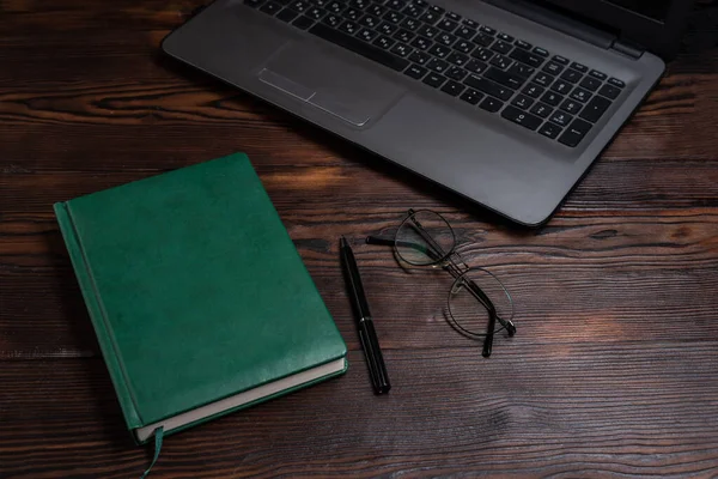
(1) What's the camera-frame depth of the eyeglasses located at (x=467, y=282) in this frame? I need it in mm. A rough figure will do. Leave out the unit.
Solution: 1049
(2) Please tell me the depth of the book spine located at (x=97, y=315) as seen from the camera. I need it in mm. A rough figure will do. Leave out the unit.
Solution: 978
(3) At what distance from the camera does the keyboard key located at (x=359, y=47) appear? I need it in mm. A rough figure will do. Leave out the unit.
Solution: 1191
